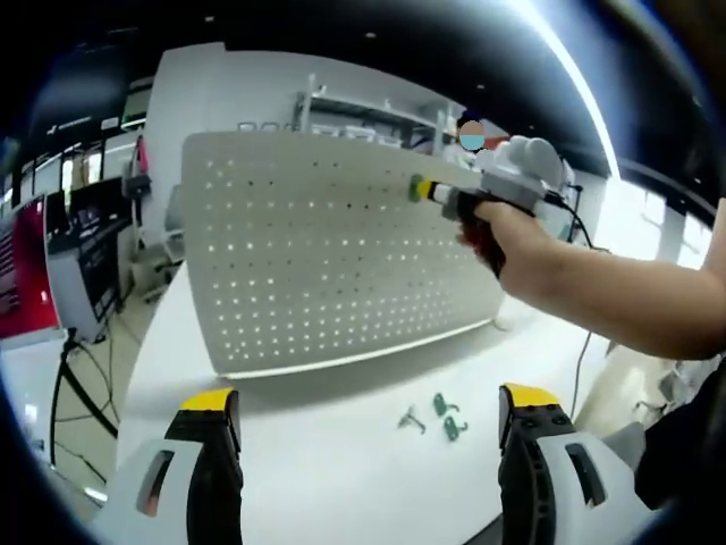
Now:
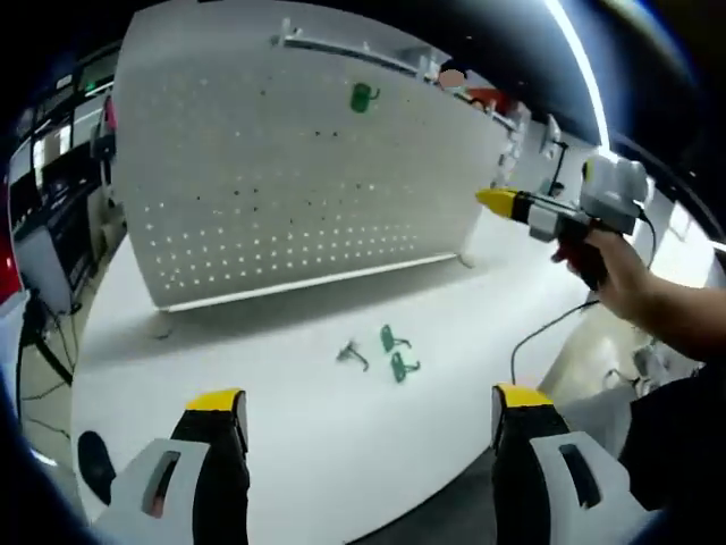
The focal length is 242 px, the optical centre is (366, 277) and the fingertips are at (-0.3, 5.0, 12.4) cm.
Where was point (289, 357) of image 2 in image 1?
[352, 424]
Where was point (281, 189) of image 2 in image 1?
[329, 259]
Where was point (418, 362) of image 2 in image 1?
[465, 423]
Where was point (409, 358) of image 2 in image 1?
[459, 420]
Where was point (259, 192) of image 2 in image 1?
[309, 263]
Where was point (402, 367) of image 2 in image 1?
[454, 428]
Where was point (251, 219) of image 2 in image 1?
[302, 289]
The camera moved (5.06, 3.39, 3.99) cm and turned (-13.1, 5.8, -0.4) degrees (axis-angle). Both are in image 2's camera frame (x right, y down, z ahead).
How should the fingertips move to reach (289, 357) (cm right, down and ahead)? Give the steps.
In image 1: (352, 424)
Lens distortion: too large to triangulate
Depth by eye ~ 29.9 cm
Right of the camera ~ -10.3 cm
Down from the camera ~ 10.6 cm
Offset = (right, down, depth) - fingertips = (-10.3, 10.6, 29.9) - (-0.3, 5.0, 12.4) = (-10.0, 5.6, 17.5) cm
Would the fingertips close on that exact spot? no
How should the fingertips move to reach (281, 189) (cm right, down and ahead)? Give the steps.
In image 1: (329, 259)
Lens distortion: too large to triangulate
Depth by eye ~ 29.4 cm
Right of the camera ~ -11.4 cm
Down from the camera ~ -11.8 cm
Offset = (right, down, depth) - fingertips = (-11.4, -11.8, 29.4) - (-0.3, 5.0, 12.4) = (-11.1, -16.8, 17.0) cm
Would the fingertips close on that exact spot? no
